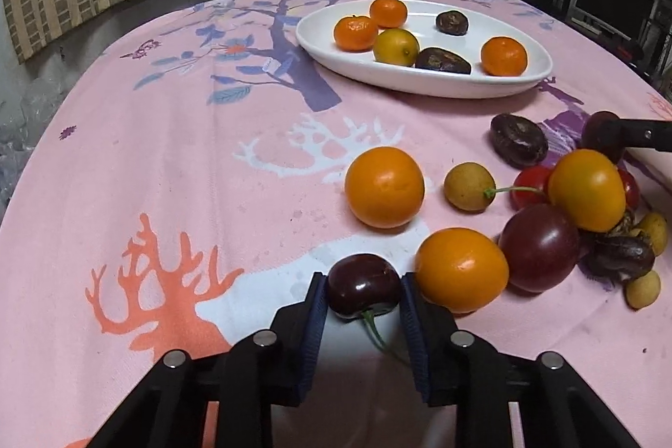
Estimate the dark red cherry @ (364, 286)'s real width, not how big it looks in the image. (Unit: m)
0.028 meters.
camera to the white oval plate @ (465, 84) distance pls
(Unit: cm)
17.9 centimeters.
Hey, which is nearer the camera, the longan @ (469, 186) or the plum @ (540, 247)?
The plum.
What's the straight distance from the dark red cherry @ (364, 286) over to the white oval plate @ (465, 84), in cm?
14.8 centimeters.
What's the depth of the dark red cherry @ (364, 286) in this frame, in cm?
10.6 centimeters.
